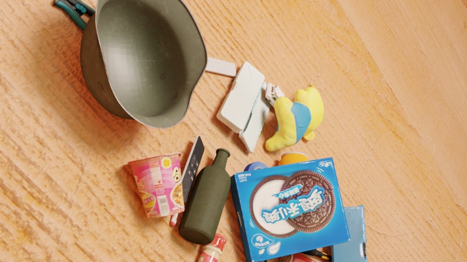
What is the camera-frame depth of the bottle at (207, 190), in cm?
99.8
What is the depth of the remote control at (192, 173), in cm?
99.9
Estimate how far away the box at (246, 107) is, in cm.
116.4
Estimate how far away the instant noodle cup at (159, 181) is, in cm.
90.8
